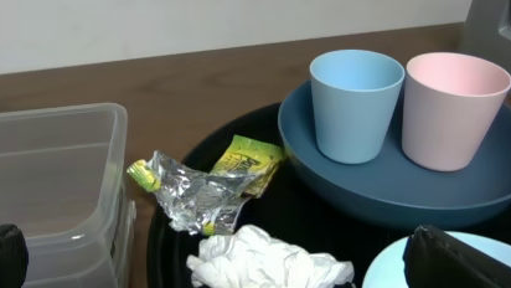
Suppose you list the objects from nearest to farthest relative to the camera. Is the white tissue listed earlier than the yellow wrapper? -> yes
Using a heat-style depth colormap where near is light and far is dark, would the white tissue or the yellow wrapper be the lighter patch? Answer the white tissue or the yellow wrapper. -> the white tissue
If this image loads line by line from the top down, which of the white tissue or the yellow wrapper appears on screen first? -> the yellow wrapper
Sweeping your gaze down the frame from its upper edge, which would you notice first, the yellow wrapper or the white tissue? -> the yellow wrapper
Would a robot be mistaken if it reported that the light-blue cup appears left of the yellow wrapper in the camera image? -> yes
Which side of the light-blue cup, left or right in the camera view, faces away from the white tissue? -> right
